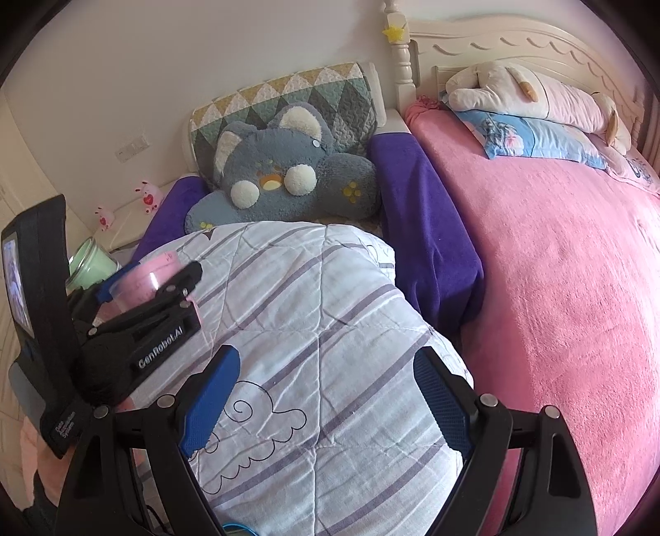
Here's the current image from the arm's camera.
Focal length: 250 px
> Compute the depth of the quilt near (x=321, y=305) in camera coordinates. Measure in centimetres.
22.9 cm
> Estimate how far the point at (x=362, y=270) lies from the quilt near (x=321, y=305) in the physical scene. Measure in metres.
0.054 m
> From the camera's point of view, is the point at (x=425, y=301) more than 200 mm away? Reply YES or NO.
YES
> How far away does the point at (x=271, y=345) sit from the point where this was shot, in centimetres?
21.8 cm
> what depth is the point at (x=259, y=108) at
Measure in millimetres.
695 mm
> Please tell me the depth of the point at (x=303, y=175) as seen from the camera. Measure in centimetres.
67.5 cm
